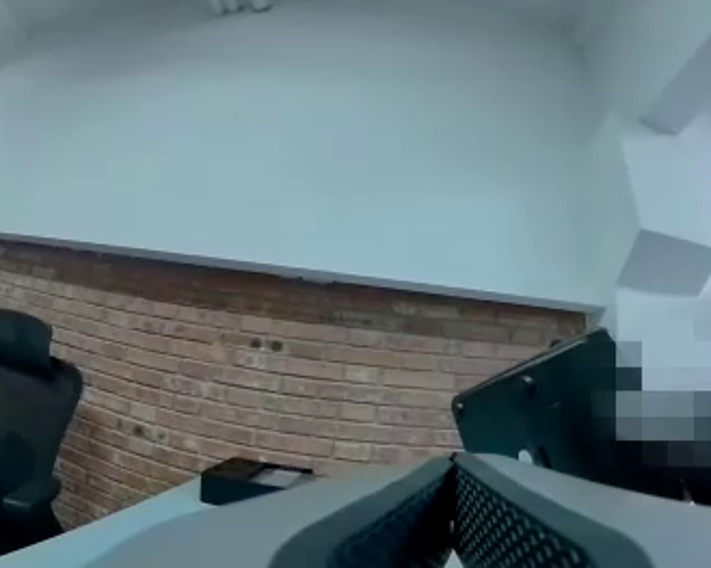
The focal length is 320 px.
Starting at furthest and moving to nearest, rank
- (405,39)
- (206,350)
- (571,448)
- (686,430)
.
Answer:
(405,39) > (206,350) > (571,448) > (686,430)

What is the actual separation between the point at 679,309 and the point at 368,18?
6.137 ft

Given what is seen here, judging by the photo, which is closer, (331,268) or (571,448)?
(571,448)

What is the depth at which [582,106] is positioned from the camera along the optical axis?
3.725ft

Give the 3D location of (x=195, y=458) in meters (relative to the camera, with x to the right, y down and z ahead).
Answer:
(-0.529, 0.535, 0.965)

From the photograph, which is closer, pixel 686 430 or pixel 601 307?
pixel 686 430

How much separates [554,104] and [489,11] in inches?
30.91

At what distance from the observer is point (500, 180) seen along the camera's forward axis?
102.3 centimetres

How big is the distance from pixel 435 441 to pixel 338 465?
0.991 ft

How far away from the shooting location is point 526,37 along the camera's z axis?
4.299 feet

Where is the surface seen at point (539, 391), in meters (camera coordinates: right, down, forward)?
(0.103, 0.064, 0.160)

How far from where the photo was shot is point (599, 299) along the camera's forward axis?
2.812 feet

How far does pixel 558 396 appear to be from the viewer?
0.151m

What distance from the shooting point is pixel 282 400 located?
0.997 meters

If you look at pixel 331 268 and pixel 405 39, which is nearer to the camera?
pixel 331 268

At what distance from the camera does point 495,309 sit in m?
1.014

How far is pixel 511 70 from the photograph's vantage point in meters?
1.218

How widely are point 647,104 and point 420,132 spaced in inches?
34.77

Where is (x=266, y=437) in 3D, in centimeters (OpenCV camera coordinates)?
(-28.6, 45.9, 96.6)

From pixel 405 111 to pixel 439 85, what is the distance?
224 mm

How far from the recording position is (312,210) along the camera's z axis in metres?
1.035

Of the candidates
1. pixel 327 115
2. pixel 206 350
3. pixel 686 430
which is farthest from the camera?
pixel 327 115

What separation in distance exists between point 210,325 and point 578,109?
171.4cm
